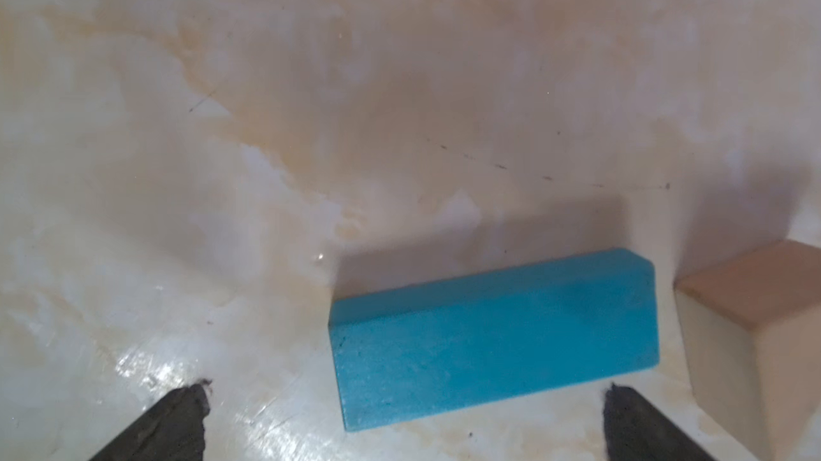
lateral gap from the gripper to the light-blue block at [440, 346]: 12 mm to the right
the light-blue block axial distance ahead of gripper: 20 mm
